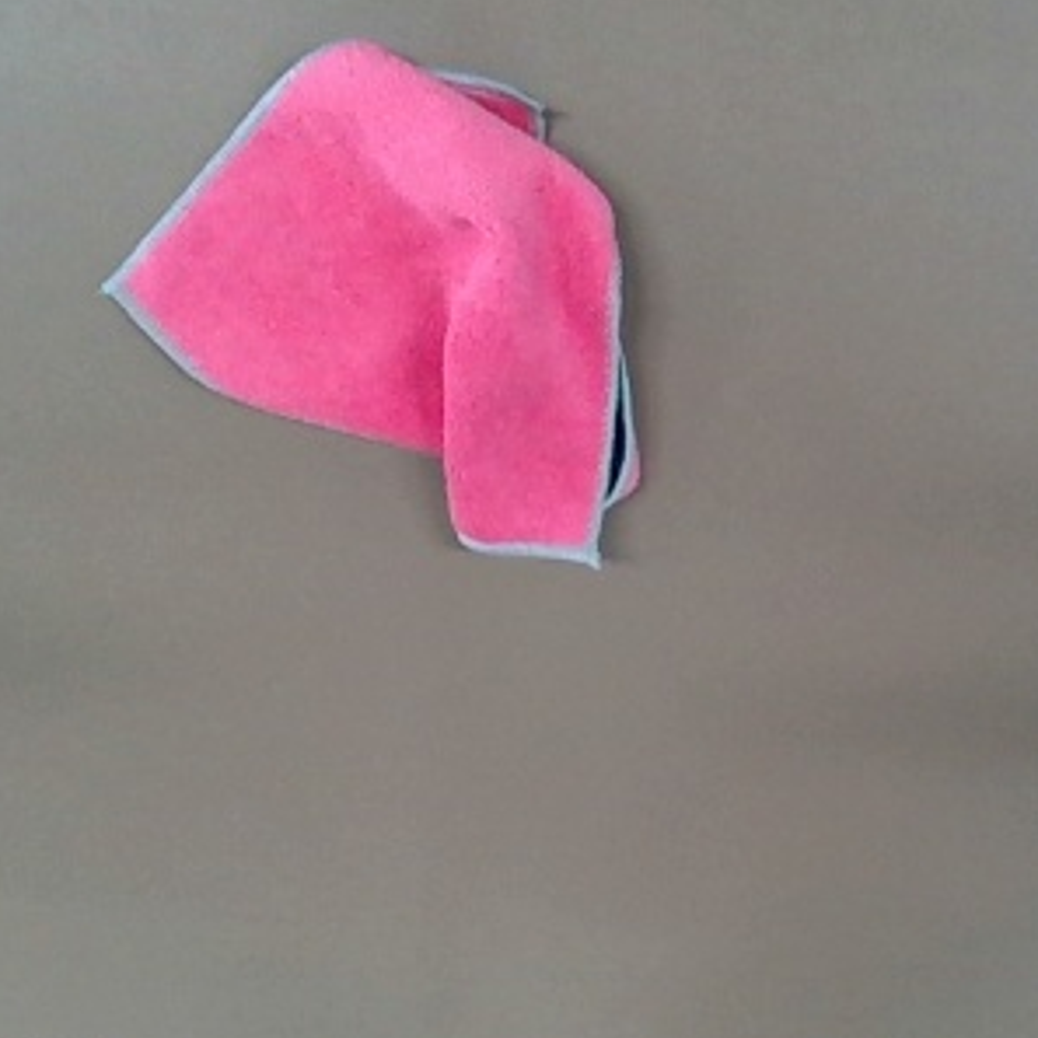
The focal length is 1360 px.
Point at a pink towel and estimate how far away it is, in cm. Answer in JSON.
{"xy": [386, 263], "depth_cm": 55.3}
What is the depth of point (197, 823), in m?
0.637
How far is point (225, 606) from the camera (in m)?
0.603
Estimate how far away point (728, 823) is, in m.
0.632
